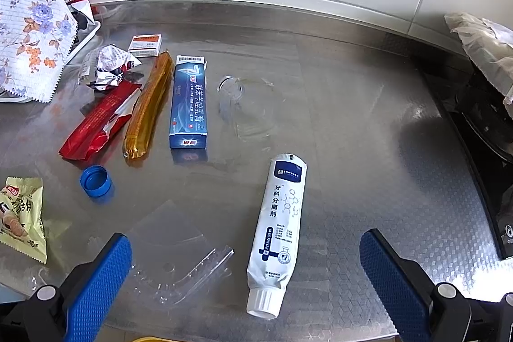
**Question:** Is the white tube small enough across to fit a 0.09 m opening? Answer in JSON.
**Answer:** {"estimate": true}

